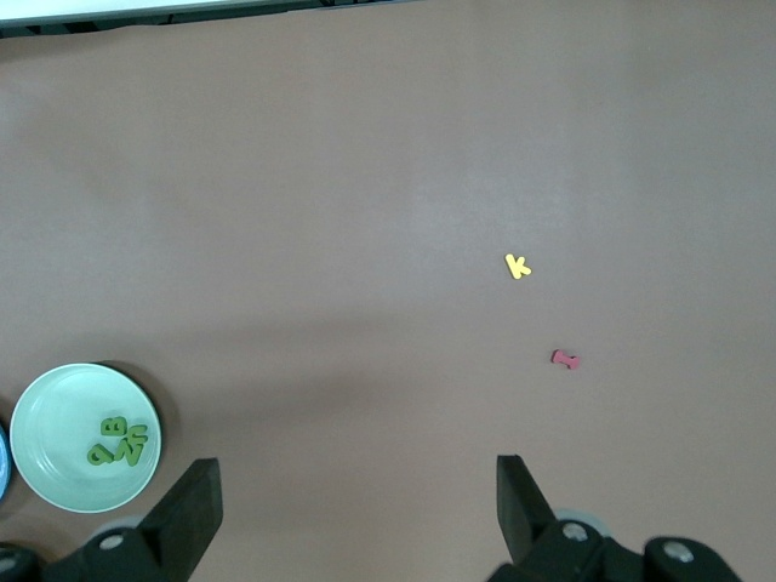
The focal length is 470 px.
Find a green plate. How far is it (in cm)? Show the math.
Location: (85, 423)
Edge pixels: (85, 364), (85, 512)
Apparent size = 512 - 364 = 148 px
Actual size ≈ 19.9 cm
Depth = focal length × actual size / apparent size = 470 × 19.9 / 148 = 63.2 cm
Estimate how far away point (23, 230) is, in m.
0.62
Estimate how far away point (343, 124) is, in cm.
59.7
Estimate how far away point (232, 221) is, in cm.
60.9
